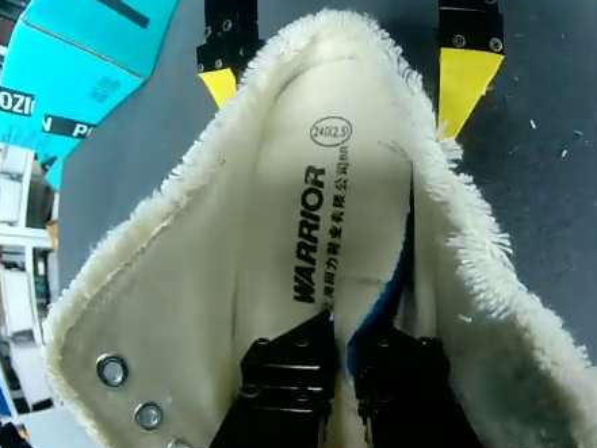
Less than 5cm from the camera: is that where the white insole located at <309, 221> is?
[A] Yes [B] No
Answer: [B] No
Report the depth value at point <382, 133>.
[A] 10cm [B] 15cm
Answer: [A] 10cm
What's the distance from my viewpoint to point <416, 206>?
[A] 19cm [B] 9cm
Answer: [B] 9cm
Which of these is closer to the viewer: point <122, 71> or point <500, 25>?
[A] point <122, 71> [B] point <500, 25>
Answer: [B] point <500, 25>
